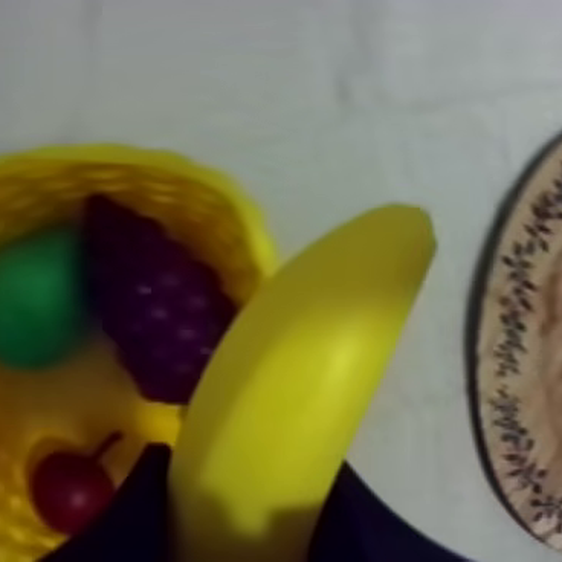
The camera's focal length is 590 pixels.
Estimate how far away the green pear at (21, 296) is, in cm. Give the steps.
Actual span ≈ 6.5 cm
Edge pixels: (17, 242), (27, 367)
Span in pixels = √((27 − 17)² + (367 − 242)²) = 125 px
Distance = focal length × actual span / span in pixels = 590 × 6.5 / 125 = 30.7 cm
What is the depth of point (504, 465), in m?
0.327
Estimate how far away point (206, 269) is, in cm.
29.6
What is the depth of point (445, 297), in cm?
33.8
